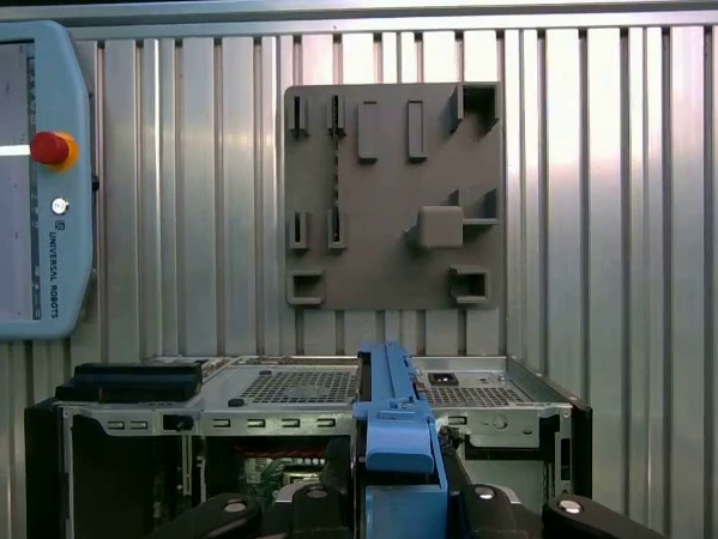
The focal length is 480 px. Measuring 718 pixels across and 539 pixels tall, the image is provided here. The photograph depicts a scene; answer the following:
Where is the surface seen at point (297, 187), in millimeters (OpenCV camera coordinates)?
(-59, -79, 457)

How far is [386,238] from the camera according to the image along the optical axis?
0.455 metres

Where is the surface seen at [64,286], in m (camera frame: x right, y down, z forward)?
(-0.269, 0.016, 0.431)

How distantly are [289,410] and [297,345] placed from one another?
0.549 ft

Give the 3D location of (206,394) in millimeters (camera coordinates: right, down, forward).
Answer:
(-107, 88, 334)

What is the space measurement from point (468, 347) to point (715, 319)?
0.786 feet

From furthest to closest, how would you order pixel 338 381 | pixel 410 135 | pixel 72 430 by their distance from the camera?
pixel 410 135 > pixel 338 381 > pixel 72 430

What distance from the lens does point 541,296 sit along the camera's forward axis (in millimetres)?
459

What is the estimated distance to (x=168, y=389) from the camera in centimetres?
32.2

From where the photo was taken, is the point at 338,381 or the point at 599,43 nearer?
the point at 338,381

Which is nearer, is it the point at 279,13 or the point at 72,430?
the point at 72,430

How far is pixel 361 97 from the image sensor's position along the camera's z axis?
45.2 cm

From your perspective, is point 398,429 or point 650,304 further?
point 650,304

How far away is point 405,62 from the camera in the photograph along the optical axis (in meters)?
0.459

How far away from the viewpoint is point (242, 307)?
466mm

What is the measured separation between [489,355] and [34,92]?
49.1cm

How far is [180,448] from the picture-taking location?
45.2 centimetres

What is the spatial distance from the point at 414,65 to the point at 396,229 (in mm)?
161

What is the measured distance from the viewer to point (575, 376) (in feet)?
1.504

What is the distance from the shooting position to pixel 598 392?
458mm

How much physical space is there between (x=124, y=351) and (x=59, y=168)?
0.183m

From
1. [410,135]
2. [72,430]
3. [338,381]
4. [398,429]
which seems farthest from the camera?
[410,135]

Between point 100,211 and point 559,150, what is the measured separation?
455 millimetres
